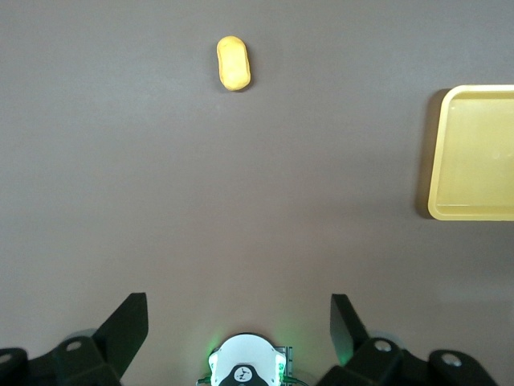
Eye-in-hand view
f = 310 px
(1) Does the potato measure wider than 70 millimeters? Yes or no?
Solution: No
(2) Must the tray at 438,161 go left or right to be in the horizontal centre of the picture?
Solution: left
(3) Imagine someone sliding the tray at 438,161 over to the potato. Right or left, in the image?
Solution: left
